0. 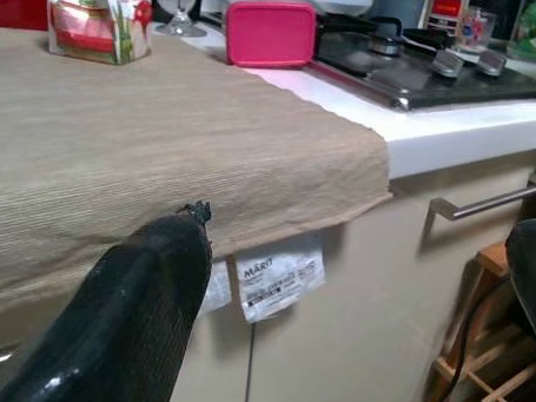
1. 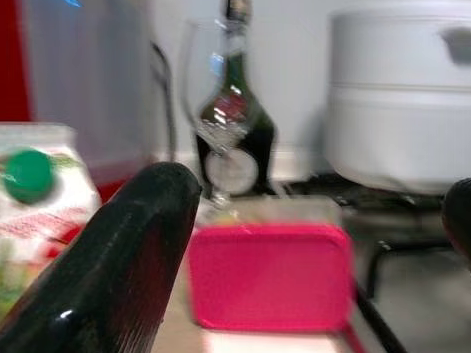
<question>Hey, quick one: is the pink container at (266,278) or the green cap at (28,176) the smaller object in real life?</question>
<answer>The green cap.</answer>
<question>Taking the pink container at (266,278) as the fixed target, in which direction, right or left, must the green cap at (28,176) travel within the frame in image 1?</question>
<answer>Right.</answer>
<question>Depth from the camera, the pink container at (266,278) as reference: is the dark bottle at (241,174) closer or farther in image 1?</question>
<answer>Farther.</answer>
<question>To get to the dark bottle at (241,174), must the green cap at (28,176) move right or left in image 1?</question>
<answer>Right.</answer>
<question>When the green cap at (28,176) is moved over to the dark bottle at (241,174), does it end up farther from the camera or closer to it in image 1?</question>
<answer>Farther.</answer>
